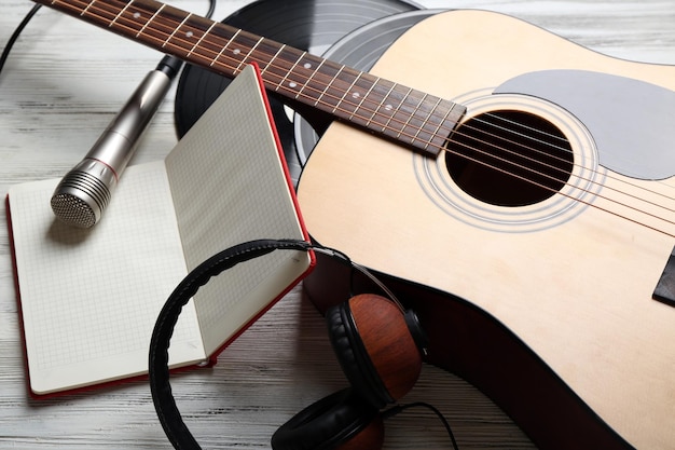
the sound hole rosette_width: 12.9 cm
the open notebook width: 25.1 cm
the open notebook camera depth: 90.1 cm
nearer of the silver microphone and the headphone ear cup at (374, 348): the headphone ear cup
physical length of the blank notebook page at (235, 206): 18.5 cm
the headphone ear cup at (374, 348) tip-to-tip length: 7.5 cm
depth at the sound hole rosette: 80.5 cm
